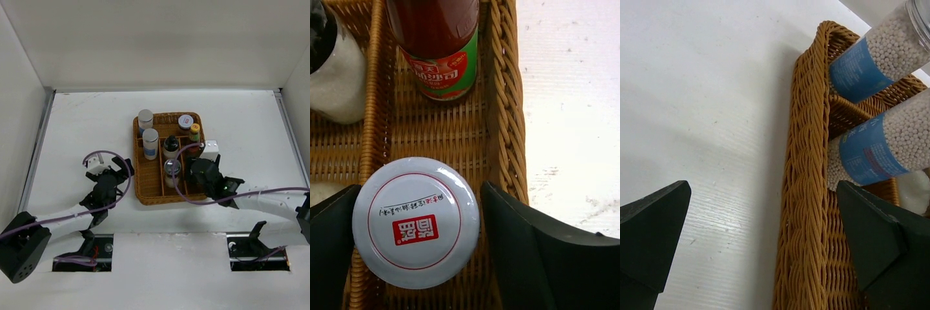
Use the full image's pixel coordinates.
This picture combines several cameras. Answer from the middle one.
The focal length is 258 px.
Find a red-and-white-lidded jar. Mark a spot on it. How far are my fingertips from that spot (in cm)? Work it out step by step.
Where the fingertips would meet: pixel (421, 189), depth ~ 14.9 cm
Red-and-white-lidded jar: pixel (415, 221), depth ~ 11.2 cm
Ahead = object depth - fingertip depth = 11.2 - 14.9 = -3.7 cm
Right of the fingertips ~ -0.1 cm
Down from the fingertips ~ 1.0 cm
Total distance = sqrt(ahead**2 + right**2 + down**2) = sqrt((-3.7)**2 + (-0.1)**2 + 1.0**2) = 3.8 cm
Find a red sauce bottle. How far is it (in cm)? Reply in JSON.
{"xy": [439, 49], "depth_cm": 14.7}
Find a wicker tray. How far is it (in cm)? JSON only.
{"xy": [507, 127], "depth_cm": 17.1}
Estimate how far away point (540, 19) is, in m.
0.244
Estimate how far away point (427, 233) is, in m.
0.111
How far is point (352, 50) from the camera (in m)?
0.176
